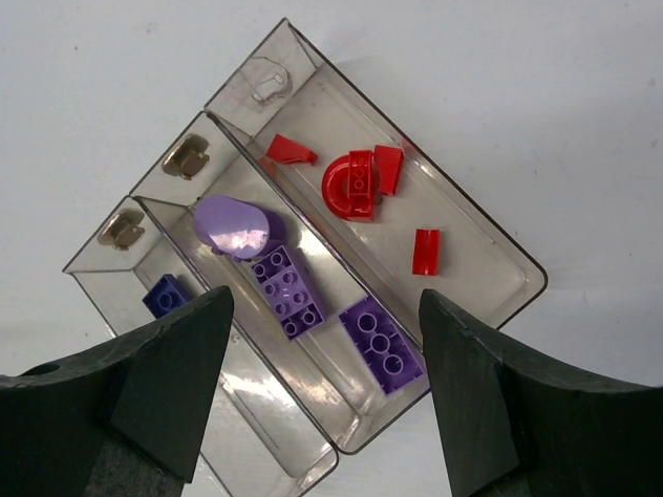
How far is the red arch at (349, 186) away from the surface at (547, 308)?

about 0.155m

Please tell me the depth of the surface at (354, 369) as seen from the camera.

about 0.303m

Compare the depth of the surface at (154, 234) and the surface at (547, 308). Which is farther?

the surface at (154, 234)

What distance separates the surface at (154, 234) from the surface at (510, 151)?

about 0.282m

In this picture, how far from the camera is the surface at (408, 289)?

about 0.295m

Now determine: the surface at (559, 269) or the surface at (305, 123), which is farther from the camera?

the surface at (305, 123)

